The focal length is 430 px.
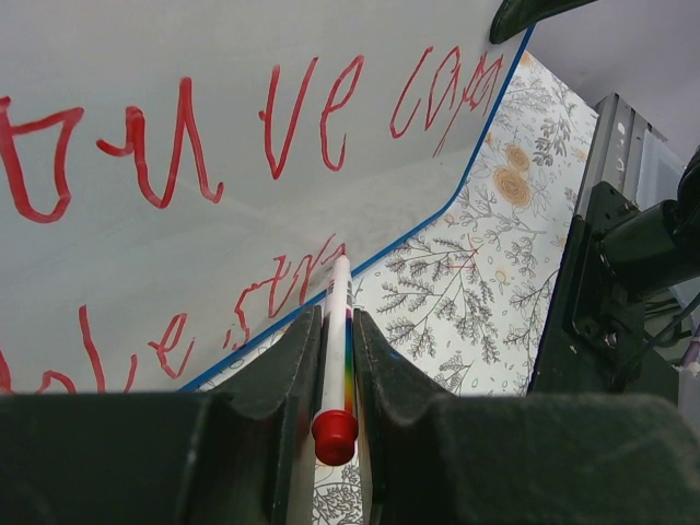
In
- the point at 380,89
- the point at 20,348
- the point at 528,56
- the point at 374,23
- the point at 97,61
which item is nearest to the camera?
the point at 97,61

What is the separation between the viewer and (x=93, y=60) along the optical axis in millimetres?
79

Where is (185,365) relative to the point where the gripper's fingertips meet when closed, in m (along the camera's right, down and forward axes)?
(-0.061, 0.022, 0.022)

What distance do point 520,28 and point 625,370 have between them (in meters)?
0.252

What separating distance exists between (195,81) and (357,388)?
0.260ft

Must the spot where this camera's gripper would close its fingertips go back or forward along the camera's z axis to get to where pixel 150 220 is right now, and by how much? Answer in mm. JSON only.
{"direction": "back", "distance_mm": 37}

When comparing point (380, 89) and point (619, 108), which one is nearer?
point (380, 89)

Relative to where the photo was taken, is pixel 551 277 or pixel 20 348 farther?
pixel 551 277

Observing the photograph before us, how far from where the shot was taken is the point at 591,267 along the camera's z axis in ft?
1.133

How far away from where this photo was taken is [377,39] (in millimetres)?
136

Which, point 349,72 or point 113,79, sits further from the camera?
point 349,72

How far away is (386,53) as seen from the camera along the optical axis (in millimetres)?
144

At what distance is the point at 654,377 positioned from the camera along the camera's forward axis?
12.90 inches

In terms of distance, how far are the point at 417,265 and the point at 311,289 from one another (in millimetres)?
88

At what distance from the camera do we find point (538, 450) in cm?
3.1

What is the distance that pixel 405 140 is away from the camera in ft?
0.630

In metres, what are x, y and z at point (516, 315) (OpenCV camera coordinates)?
(0.121, 0.034, 0.294)

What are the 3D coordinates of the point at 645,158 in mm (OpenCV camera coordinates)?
(361, -129, 503)

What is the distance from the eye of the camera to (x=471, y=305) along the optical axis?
28.0 centimetres

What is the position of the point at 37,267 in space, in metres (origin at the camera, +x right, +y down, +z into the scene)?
(-0.069, 0.000, 0.096)

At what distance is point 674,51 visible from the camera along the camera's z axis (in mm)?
482

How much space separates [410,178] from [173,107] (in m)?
0.146

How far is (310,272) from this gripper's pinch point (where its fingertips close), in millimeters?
57

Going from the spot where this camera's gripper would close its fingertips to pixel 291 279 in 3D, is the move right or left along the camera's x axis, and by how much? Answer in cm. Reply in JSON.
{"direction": "left", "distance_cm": 2.1}

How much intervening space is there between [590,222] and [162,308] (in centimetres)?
37.5

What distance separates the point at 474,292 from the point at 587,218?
0.178 m

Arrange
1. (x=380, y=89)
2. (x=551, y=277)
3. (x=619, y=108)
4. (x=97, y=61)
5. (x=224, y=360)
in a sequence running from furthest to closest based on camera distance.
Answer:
(x=619, y=108) > (x=551, y=277) > (x=224, y=360) > (x=380, y=89) > (x=97, y=61)
